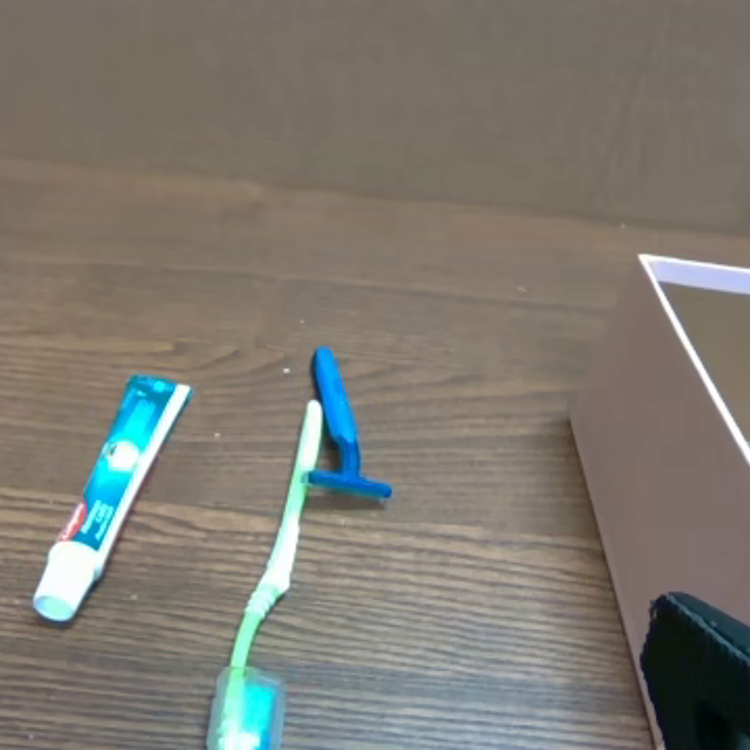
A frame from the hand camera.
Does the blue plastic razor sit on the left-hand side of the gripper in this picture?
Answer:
no
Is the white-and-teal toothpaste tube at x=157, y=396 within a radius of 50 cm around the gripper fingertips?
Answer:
yes
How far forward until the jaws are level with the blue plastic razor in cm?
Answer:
about 19.2 cm
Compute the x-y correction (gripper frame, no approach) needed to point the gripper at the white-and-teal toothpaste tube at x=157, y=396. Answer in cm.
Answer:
8.3 cm left, 8.9 cm down
